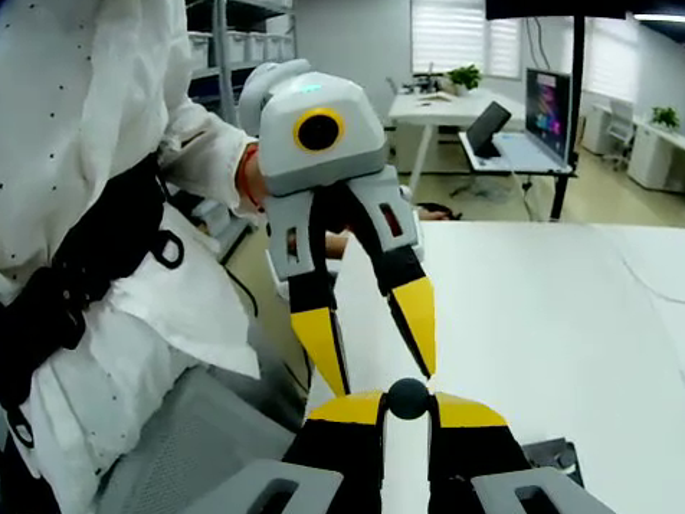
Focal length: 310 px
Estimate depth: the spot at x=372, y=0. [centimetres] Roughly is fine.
I'd say 311 centimetres.
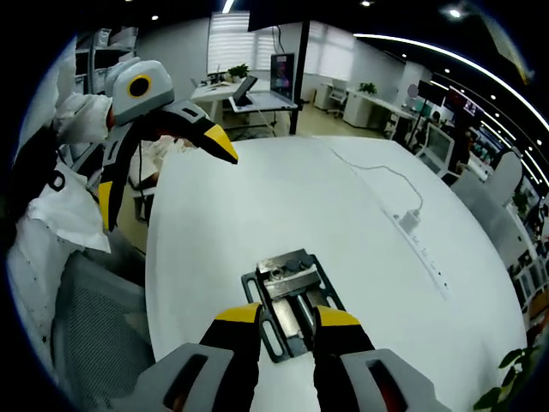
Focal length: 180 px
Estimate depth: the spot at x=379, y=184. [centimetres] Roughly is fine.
I'd say 52 centimetres.
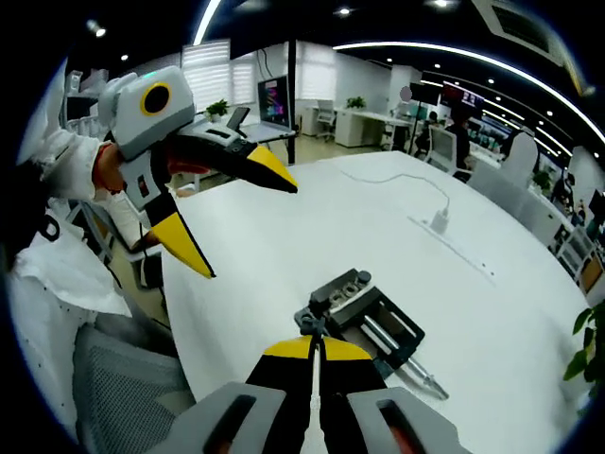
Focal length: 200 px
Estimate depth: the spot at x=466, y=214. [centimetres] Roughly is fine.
I'd say 53 centimetres.
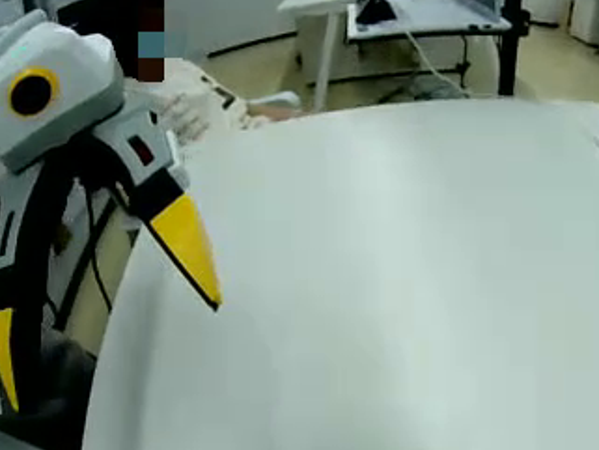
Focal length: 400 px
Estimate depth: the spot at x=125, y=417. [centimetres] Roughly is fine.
I'd say 28 centimetres.
